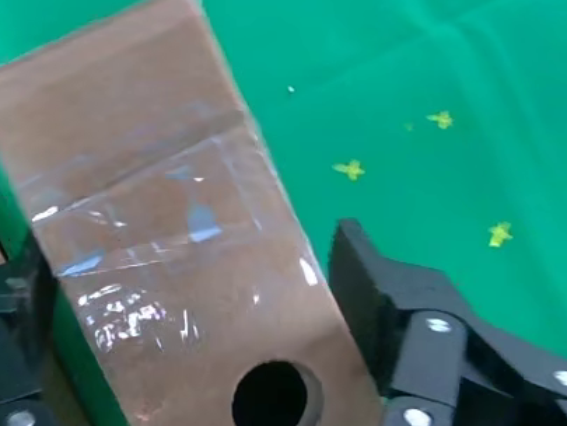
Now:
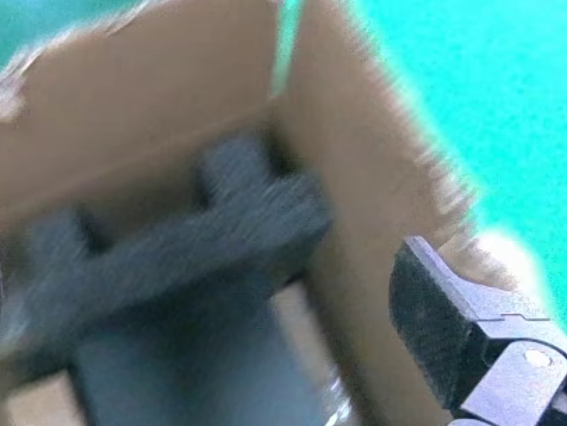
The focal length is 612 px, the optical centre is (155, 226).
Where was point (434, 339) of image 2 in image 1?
on the gripper
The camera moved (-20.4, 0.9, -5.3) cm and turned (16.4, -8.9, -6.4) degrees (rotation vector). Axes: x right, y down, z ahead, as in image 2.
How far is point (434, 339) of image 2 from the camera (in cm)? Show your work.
Match in image 1: it moves with the camera, so can't triangulate
Depth by eye: about 13.3 cm
